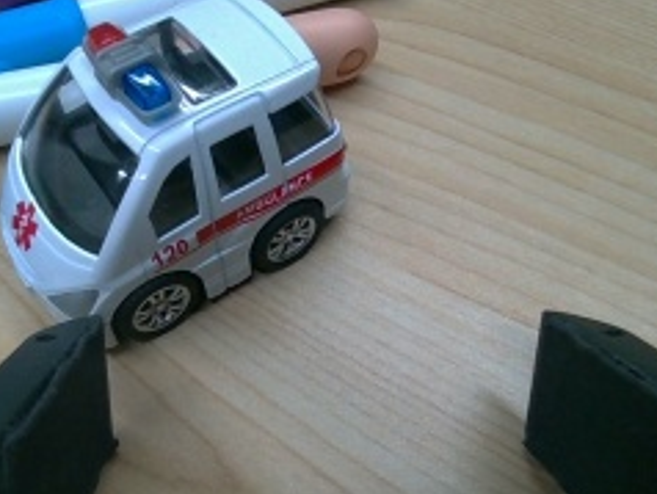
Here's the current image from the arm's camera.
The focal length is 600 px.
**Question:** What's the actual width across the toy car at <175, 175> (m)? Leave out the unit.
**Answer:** 0.059

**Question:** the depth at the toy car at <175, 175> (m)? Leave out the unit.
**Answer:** 0.090

